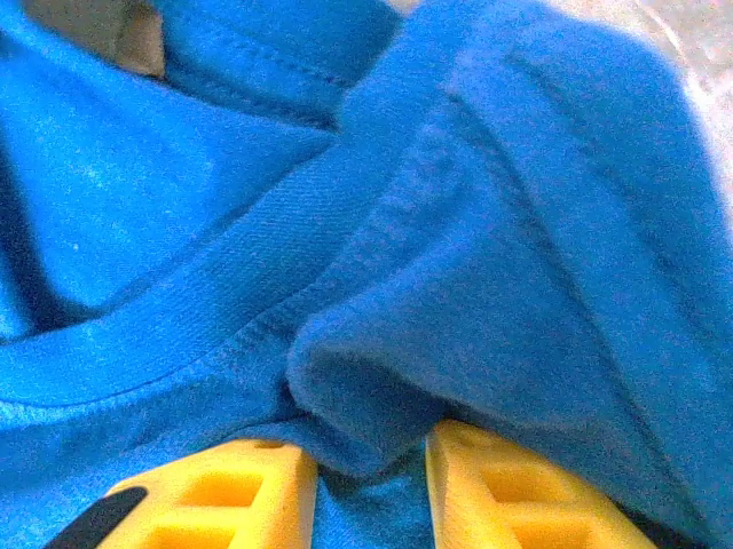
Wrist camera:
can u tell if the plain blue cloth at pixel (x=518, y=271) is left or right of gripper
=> right
